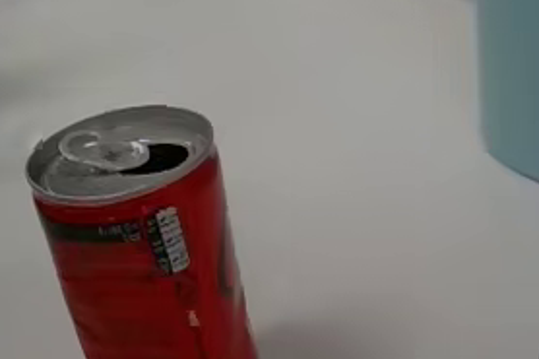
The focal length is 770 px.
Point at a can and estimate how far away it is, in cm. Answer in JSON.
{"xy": [138, 233], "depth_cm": 19.3}
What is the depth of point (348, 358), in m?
0.270
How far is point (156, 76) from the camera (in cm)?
54.0
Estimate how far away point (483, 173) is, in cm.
36.3
